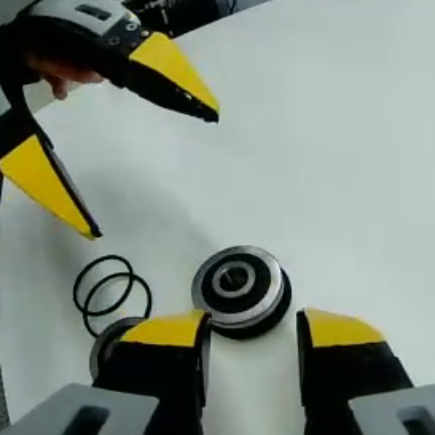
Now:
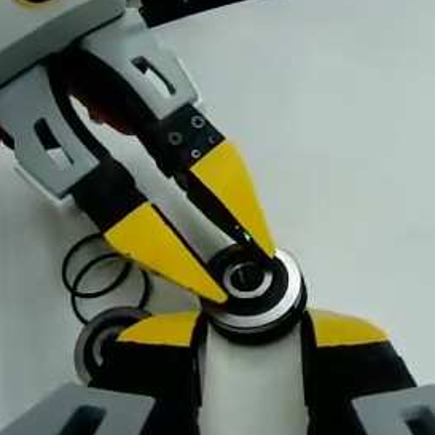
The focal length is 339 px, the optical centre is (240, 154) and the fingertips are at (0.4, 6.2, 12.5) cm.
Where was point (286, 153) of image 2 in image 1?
[270, 158]
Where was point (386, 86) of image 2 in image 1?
[360, 85]
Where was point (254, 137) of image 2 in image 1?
[241, 145]
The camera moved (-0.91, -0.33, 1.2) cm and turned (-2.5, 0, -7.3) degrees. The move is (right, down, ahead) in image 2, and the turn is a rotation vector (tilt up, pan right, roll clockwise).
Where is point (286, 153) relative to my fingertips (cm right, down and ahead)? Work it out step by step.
Match in image 1: (270, 158)
Lens distortion: small
Corrected for the turn = (270, 158) rotated by (2.5, 0, 7.3) degrees = (270, 147)
Disparity in x = 270 - 286 = -16 px
Pixels from centre = 270 - 240 = 30 px
Depth = (focal length · move right - pixels from centre · move ahead) / disparity = (339 · (-0.91) - 30 · 1.2) / (-16) = (-308.49 - 36) / (-16) = -344.49 / (-16) = 21.5 cm
Right of the camera = (x - centre x) · depth / focal length = (286 - 240) · 21.5 / 339 = 2.9 cm
Down from the camera = (y - centre y) · depth / focal length = (153 - 154) · 21.5 / 339 = -0.1 cm
Offset = (right, down, depth) - fingertips = (2.9, -0.1, 21.5) - (0.4, 6.2, 12.5) = (2.5, -6.3, 9.0) cm
Would closing now pinch that exact spot? no
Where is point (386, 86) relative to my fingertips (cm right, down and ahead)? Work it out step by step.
Match in image 1: (360, 85)
Lens distortion: too large to triangulate
Depth by eye ≈ 26.9 cm
Right of the camera ≈ 12.6 cm
Down from the camera ≈ -5.8 cm
Offset = (right, down, depth) - fingertips = (12.6, -5.8, 26.9) - (0.4, 6.2, 12.5) = (12.2, -12.0, 14.4) cm
Would closing now pinch that exact spot? no
